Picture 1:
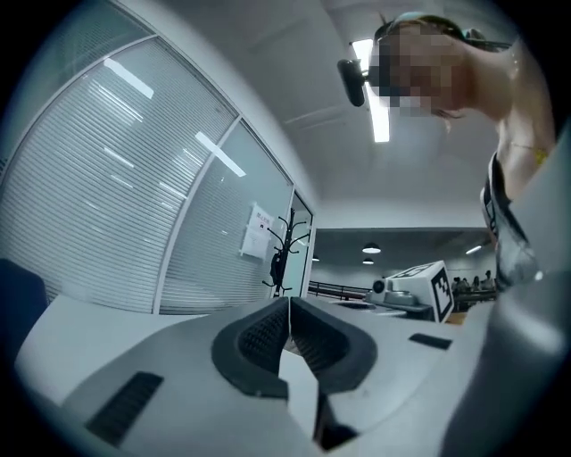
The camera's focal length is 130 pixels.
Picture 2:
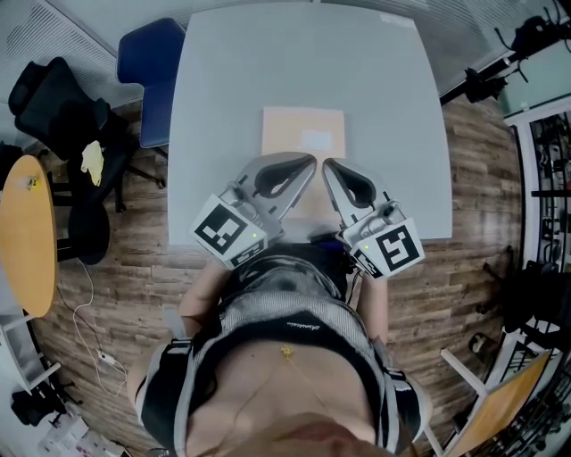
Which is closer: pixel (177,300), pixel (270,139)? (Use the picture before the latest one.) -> pixel (177,300)
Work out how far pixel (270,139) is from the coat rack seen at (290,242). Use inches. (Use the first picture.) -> roughly 45.3 in
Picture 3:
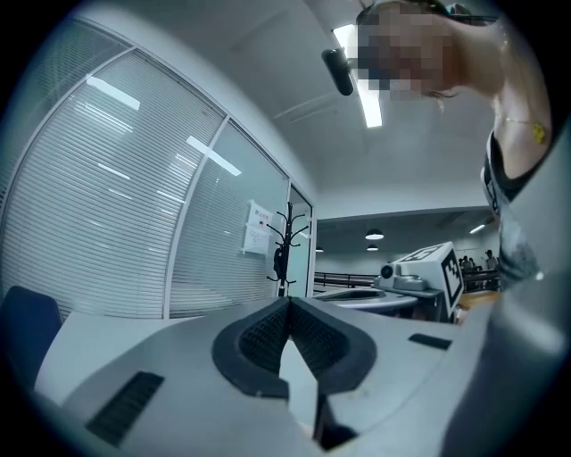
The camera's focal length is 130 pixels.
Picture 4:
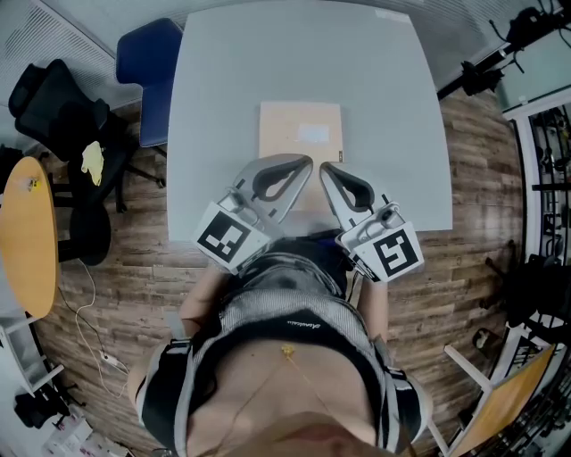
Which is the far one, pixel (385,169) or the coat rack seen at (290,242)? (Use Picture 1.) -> pixel (385,169)
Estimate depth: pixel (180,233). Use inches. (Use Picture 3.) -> roughly 26.6 in
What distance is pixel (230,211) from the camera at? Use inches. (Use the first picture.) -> roughly 38.6 in
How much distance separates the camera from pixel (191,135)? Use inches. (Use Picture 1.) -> roughly 26.3 in
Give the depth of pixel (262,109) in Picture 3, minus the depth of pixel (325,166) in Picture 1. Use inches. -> -50.4 in
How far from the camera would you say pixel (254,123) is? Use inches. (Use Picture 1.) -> roughly 43.8 in
